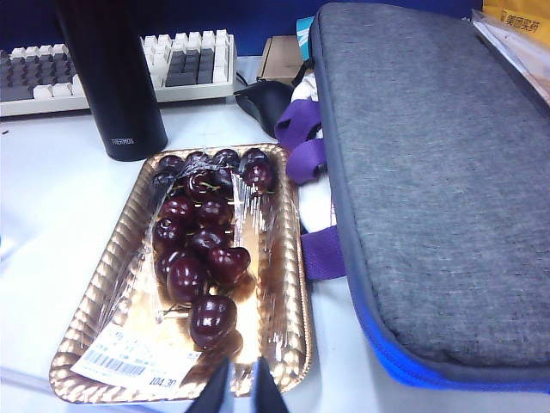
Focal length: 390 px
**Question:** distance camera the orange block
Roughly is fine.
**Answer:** I don't see the orange block anywhere in the frame.

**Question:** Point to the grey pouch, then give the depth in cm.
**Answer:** [430, 172], 25 cm

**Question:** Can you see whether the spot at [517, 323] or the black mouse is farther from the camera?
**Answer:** The black mouse is further.

